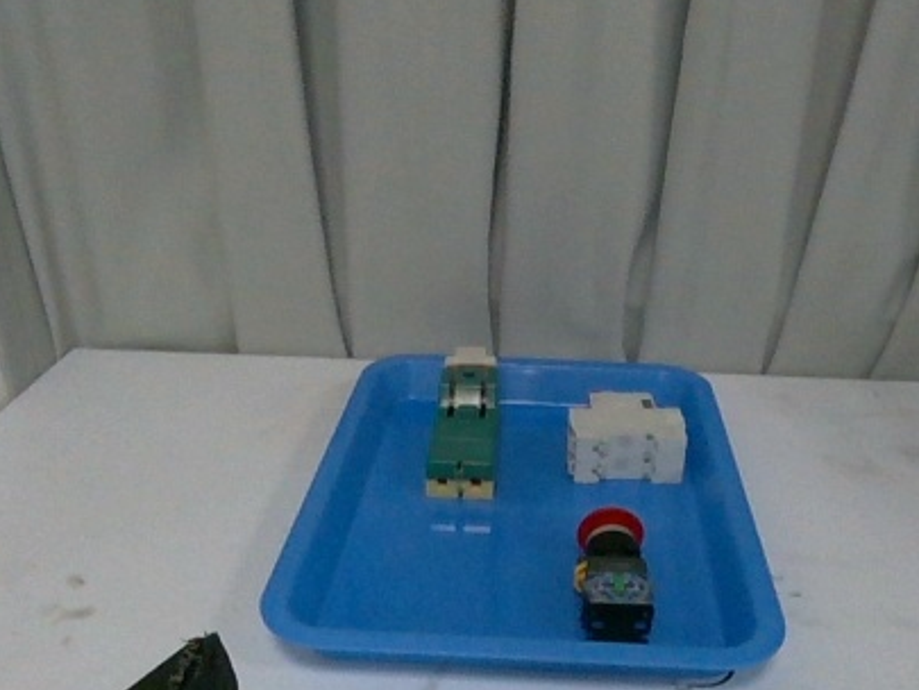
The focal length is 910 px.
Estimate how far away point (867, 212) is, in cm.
66.1
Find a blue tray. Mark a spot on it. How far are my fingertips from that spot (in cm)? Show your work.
Where the fingertips would meet: at (580, 649), depth ≈ 10.2 cm
Blue tray: at (393, 570), depth ≈ 52.7 cm
Forward = object depth − fingertip depth = 52.7 − 10.2 = 42.5 cm
Right of the fingertips ≈ -7.1 cm
Down from the fingertips ≈ 4.4 cm
Distance = √(forward² + right² + down²) = √(42.5² + (-7.1)² + 4.4²) = 43.3 cm
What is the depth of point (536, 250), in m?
0.69
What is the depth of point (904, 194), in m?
0.66
